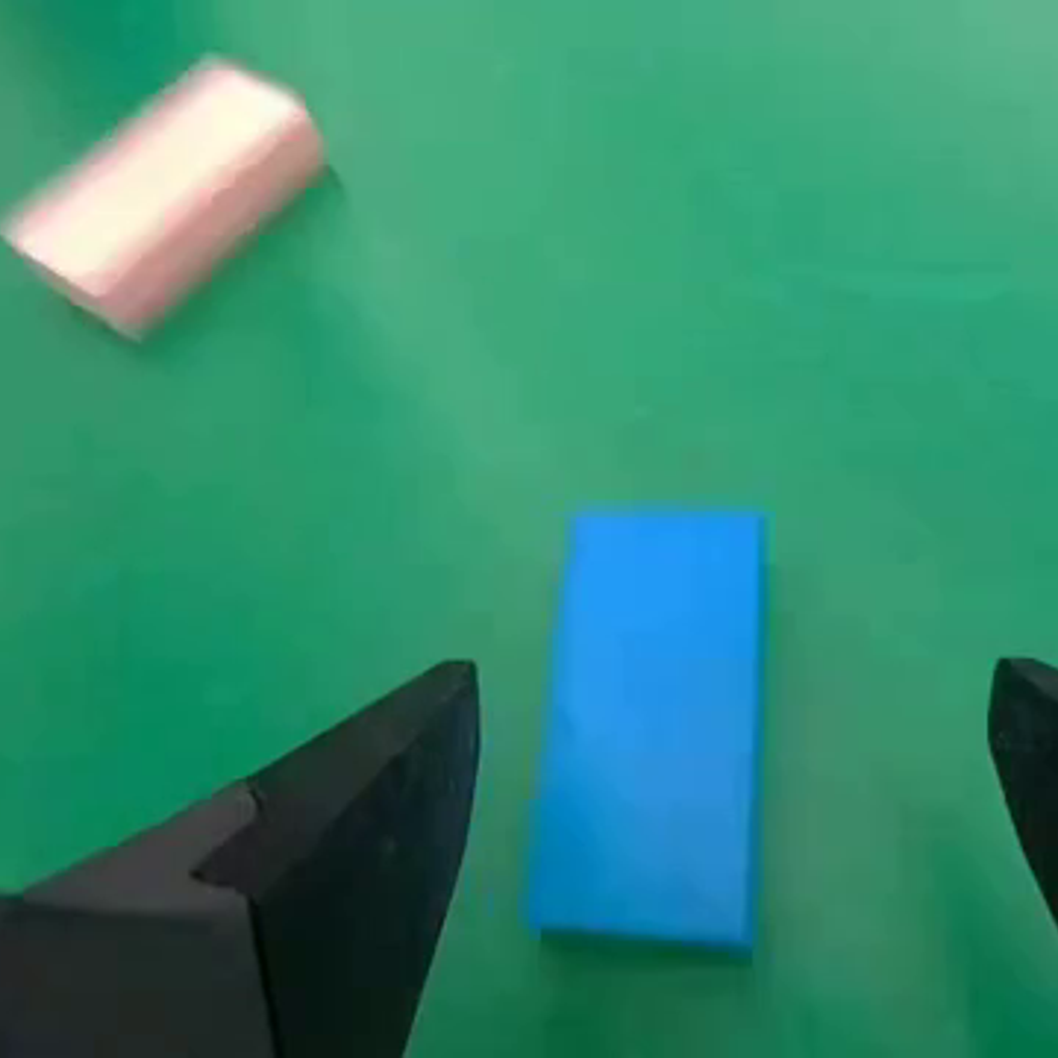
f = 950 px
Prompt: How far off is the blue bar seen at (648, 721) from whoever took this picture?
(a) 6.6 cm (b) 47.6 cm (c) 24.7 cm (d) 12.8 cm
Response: (d)

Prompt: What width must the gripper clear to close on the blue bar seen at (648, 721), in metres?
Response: 0.029 m

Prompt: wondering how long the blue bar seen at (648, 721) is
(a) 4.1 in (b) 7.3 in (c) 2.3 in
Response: (c)

